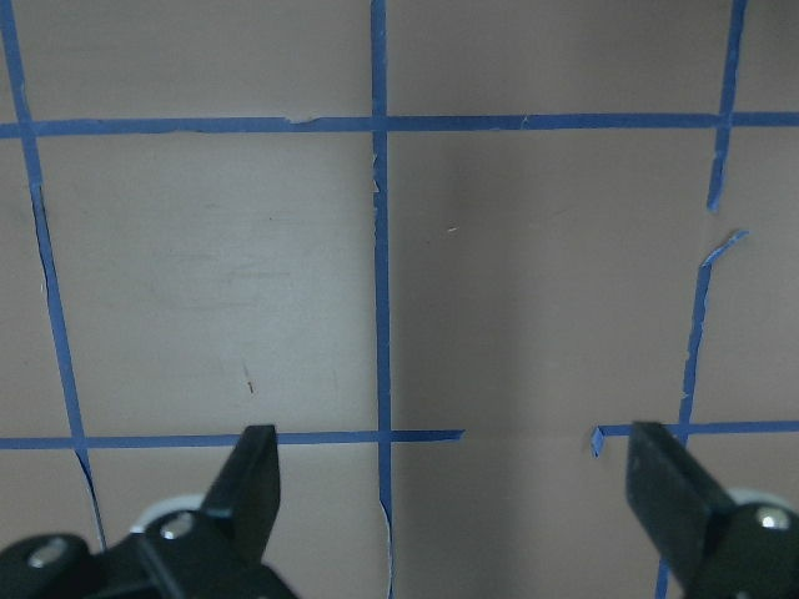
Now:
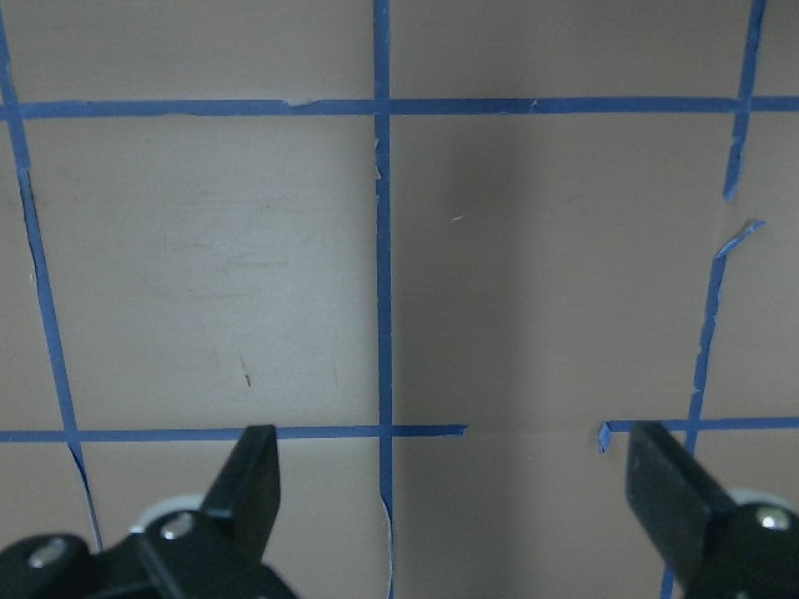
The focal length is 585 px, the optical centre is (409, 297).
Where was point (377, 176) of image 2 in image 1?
[375, 190]
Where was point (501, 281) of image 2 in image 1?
[495, 290]
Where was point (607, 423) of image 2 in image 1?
[600, 428]
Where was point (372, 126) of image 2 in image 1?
[370, 142]
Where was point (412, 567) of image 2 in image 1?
[411, 571]
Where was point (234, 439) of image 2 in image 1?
[235, 442]
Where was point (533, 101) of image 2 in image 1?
[524, 118]
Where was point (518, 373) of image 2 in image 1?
[513, 379]
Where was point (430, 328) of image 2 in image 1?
[426, 336]
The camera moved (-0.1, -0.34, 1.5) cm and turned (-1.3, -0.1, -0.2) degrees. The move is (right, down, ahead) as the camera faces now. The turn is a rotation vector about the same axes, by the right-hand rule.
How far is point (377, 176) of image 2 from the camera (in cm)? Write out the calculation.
In image 1: (375, 190)
Lens distortion: small
Without the rotation = (375, 190) rotated by (1.3, 0.1, 0.2) degrees = (376, 176)
Disparity in x = 376 − 377 = -1 px, too small to triangulate
Estimated depth ≈ 39.1 cm
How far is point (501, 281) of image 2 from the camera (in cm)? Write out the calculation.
In image 1: (495, 290)
Lens distortion: small
Without the rotation = (495, 290) rotated by (1.3, 0.1, 0.2) degrees = (496, 277)
Disparity in x = 496 − 501 = -5 px, too small to triangulate
Estimated depth ≈ 41.5 cm
